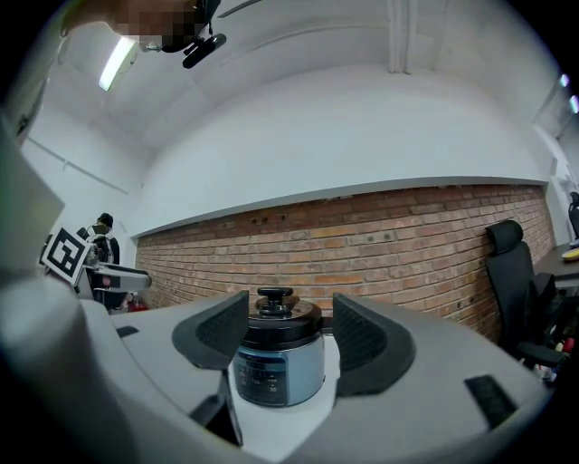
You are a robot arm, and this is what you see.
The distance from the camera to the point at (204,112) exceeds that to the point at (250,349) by 116.4 cm.
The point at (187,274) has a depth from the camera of 91.0 cm.
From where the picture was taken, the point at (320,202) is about 73.0 cm away.
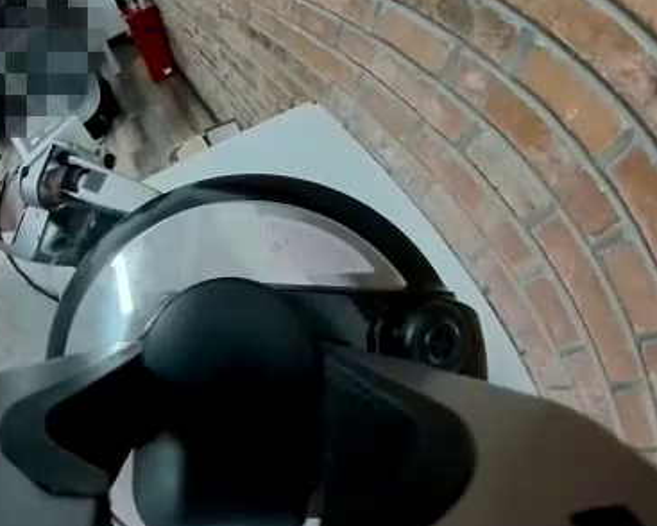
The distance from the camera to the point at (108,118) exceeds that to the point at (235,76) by 50.6 cm.
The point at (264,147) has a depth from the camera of 44.1 cm.
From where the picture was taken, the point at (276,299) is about 10.1 cm away.
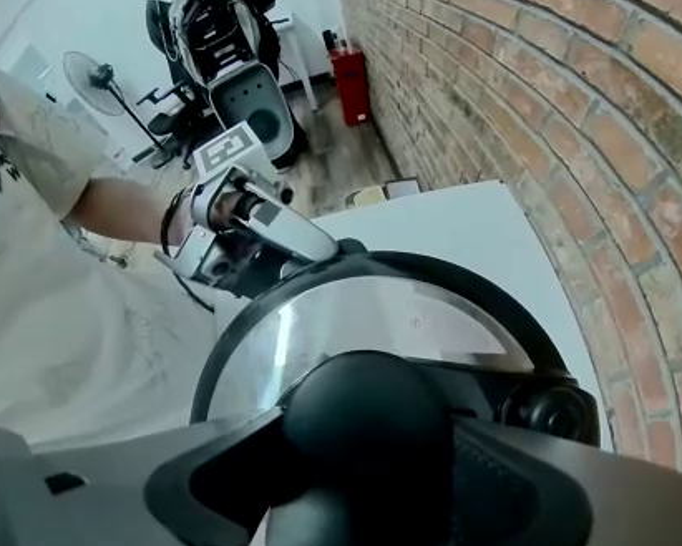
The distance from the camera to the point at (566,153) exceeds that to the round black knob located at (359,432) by 16.8 cm.
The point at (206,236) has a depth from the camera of 21.1 cm.
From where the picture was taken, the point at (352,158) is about 164.9 cm away.
